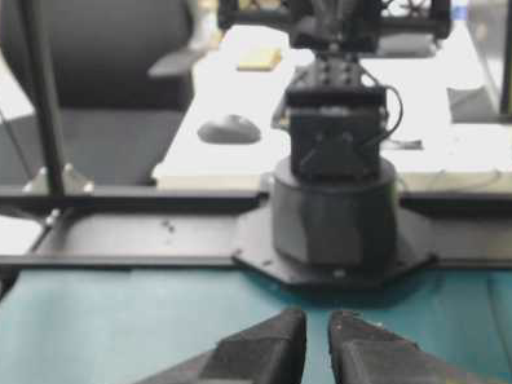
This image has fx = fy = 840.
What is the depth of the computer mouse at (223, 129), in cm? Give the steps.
Physical size ≈ 9.0 cm
Edges: (198, 129), (259, 129)
Apparent size = 259 - 198 = 61 px
Depth = focal length · physical size / apparent size = 840 · 9.0 / 61 = 123.9 cm
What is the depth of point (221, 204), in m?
0.928
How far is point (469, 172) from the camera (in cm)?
109.1
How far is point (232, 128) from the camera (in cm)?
124.0
